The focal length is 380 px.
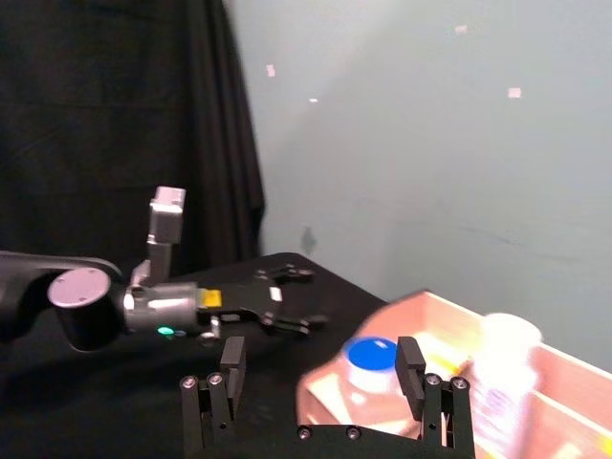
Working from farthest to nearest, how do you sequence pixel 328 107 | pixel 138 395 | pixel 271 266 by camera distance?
pixel 271 266 > pixel 328 107 > pixel 138 395

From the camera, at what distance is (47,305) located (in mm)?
434

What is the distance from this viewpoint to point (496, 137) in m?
0.47

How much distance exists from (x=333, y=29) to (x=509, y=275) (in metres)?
0.52

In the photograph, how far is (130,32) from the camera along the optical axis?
85.4 cm

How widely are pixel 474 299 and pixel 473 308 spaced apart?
1.4 centimetres

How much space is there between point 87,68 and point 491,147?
0.82 m

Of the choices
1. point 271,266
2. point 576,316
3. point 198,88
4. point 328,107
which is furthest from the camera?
point 198,88

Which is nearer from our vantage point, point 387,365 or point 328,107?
point 387,365

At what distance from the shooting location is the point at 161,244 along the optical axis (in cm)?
35.9

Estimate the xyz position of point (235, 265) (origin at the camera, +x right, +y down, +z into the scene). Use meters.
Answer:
(-0.165, 0.086, 0.914)

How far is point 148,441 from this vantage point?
16.58 inches

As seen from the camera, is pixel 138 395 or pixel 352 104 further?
pixel 352 104

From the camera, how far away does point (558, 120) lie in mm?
409

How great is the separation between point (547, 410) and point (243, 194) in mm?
886

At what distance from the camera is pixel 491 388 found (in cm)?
27.4

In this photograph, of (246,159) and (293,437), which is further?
(246,159)

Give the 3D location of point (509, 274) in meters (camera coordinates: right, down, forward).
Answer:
(0.271, 0.060, 0.493)

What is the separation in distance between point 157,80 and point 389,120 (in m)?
0.60

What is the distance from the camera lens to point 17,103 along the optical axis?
74.8cm

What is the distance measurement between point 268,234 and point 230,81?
0.43 meters

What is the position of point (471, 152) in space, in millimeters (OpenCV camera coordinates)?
(227, -105, 506)

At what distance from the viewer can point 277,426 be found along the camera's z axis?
433mm
